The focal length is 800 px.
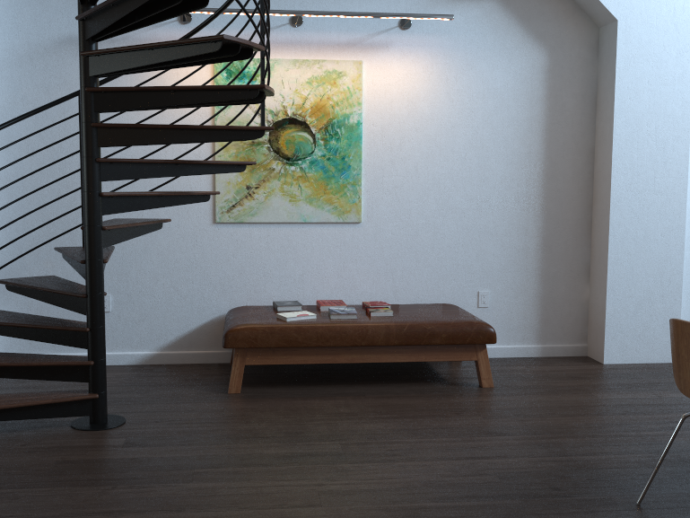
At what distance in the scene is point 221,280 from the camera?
595 centimetres

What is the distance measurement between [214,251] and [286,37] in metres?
1.66

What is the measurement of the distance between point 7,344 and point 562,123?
14.7 ft

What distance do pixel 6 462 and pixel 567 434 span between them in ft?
9.54

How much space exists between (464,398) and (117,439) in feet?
7.08

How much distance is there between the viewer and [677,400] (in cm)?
506

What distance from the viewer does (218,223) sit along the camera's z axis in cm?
591

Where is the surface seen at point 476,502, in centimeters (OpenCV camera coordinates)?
(56, 104, 341)

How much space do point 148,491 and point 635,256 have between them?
410 cm

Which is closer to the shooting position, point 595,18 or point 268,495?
point 268,495

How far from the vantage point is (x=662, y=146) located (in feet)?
19.6

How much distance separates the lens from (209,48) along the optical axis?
12.5 ft

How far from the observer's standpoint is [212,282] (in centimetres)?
594

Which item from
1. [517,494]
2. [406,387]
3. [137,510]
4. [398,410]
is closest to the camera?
[137,510]

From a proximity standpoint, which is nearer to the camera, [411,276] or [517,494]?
[517,494]

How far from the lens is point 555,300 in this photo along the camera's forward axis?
6289 mm

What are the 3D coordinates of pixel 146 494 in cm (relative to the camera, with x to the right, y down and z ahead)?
(-87, 103, 346)

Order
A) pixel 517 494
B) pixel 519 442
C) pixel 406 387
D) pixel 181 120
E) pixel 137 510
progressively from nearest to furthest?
pixel 137 510 < pixel 517 494 < pixel 519 442 < pixel 406 387 < pixel 181 120

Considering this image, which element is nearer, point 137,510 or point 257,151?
point 137,510

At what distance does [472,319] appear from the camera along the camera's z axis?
17.7 ft

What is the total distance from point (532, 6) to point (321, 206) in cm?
219

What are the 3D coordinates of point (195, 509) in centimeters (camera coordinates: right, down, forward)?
(-63, 105, 330)

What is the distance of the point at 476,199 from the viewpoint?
6.13m
